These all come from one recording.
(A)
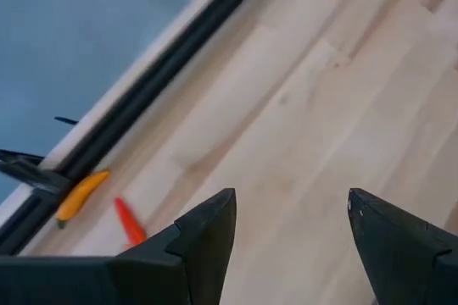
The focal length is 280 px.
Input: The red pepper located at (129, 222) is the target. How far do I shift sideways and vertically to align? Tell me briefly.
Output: Adjust 148 millimeters to the left and 97 millimeters down.
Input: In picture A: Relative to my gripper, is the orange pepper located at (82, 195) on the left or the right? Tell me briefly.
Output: Easy: left.
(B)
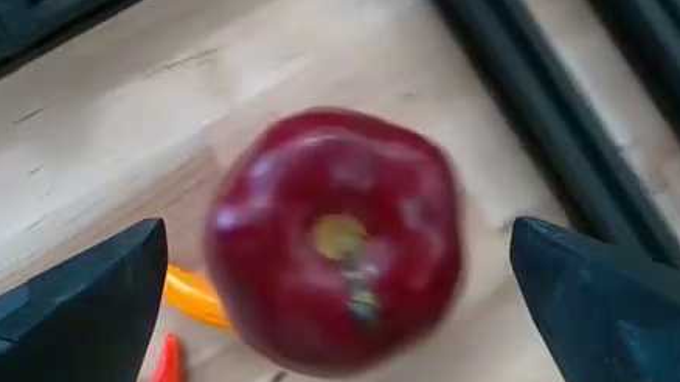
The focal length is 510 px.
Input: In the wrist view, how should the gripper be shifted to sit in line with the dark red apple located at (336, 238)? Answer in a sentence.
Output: 3 millimeters to the left and 1 millimeter up should do it.
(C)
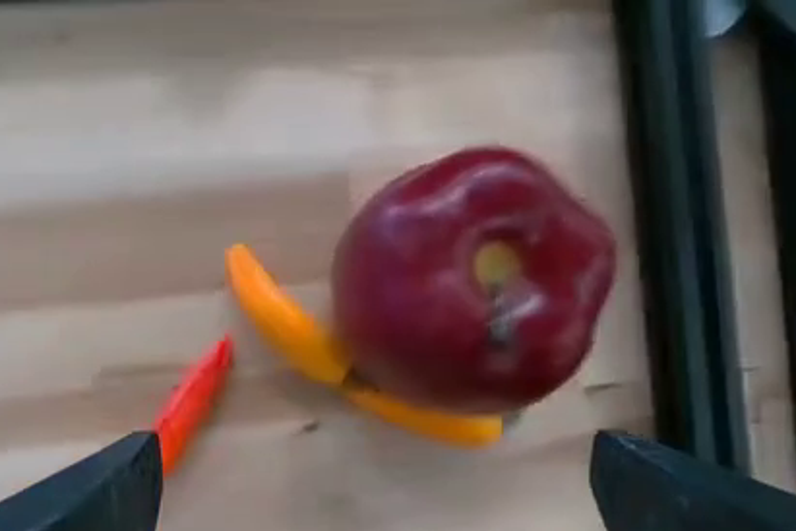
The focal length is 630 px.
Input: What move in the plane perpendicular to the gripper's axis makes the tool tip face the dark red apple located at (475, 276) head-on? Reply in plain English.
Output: 21 millimeters to the right and 23 millimeters up to line up with the dark red apple located at (475, 276).
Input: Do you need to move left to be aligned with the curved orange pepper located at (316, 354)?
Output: yes
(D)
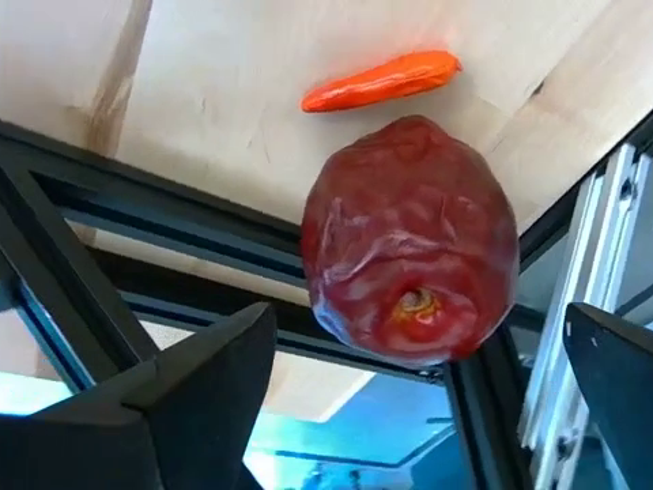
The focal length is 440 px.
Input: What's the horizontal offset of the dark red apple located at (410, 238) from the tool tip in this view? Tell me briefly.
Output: 3 millimeters to the left or so.
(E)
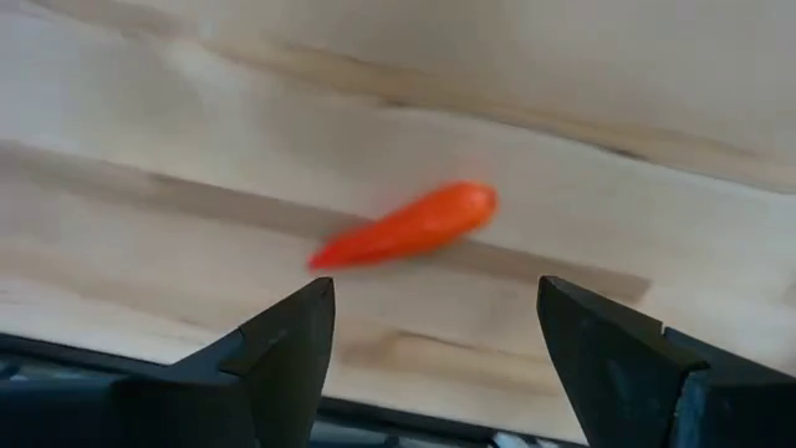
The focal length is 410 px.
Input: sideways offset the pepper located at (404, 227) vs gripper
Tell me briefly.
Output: I'd say 11 millimeters to the left.
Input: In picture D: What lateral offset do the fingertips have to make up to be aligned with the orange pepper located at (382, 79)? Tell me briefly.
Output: That's 11 millimeters to the left.
